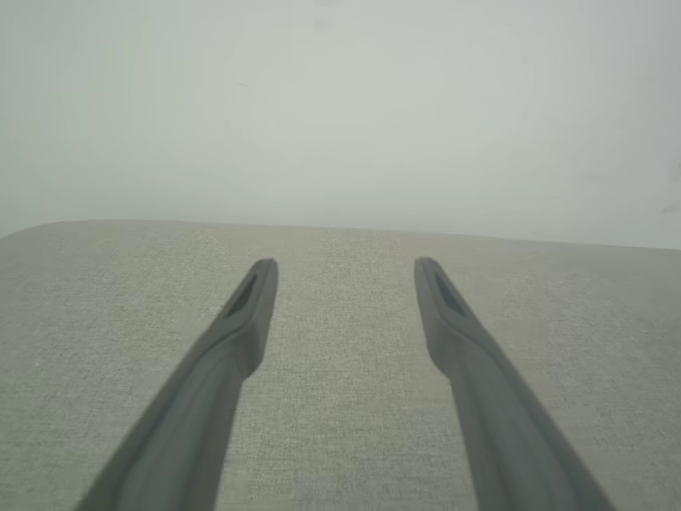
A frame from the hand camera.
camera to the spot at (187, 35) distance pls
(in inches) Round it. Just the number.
20
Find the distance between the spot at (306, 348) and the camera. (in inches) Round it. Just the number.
11
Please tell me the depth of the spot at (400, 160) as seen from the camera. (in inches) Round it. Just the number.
24
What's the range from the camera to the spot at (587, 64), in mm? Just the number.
531
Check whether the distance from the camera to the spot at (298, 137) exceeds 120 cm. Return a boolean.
false
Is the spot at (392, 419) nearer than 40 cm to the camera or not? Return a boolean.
true
